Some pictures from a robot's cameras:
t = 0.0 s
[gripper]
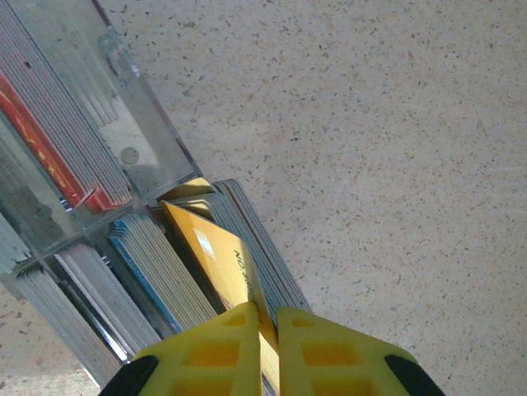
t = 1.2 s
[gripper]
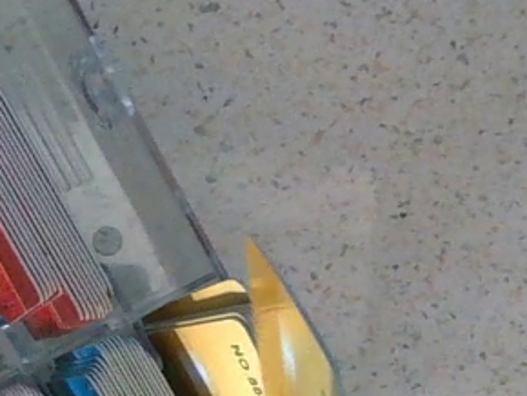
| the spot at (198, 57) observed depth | 26.4 centimeters |
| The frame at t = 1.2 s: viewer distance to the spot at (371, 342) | 26.4 centimeters |
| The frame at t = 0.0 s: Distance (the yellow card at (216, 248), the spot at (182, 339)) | 4.0 centimeters |
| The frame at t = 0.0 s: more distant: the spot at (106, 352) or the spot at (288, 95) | The spot at (288, 95) |
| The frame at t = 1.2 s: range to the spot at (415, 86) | 28.3 centimeters |
